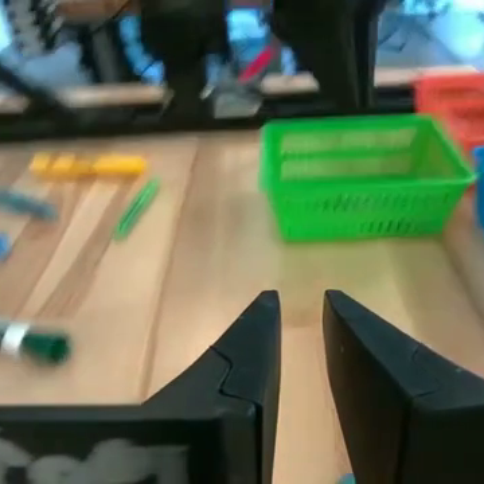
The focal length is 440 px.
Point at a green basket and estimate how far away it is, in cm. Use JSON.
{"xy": [399, 162], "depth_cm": 40.3}
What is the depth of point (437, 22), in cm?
383.7
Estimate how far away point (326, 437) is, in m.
0.223
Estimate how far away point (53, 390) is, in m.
0.253
